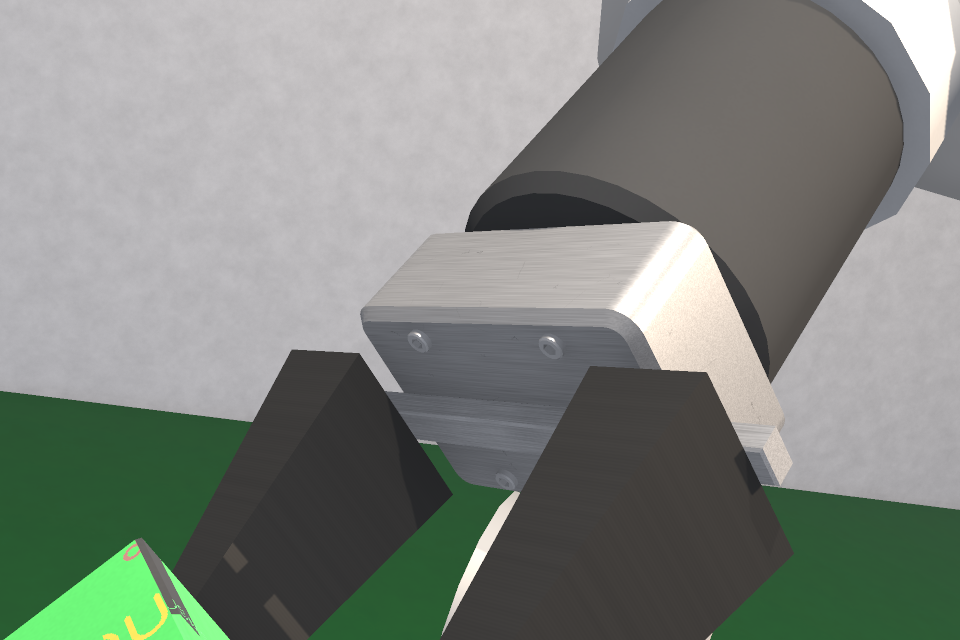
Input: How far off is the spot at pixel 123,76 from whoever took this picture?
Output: approximately 9.7 feet
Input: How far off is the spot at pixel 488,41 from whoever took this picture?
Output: approximately 10.4 feet
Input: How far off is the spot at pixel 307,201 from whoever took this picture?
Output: approximately 10.4 feet
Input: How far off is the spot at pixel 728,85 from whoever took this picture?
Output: approximately 0.8 feet
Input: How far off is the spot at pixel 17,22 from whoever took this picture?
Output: approximately 9.3 feet
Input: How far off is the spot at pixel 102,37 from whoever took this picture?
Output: approximately 9.5 feet
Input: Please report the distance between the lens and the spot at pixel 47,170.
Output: approximately 9.8 feet
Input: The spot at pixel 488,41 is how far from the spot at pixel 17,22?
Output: approximately 3.9 feet
